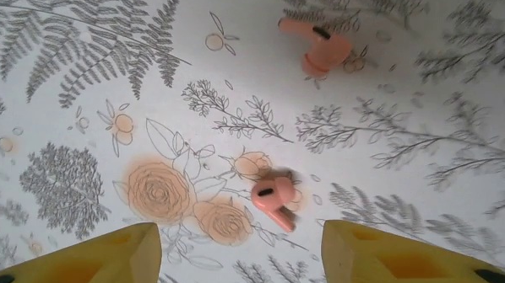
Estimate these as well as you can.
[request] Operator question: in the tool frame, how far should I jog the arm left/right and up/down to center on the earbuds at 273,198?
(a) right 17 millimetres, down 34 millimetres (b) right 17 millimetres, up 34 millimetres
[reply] (a)
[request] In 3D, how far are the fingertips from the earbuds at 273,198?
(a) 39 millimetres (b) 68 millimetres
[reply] (b)
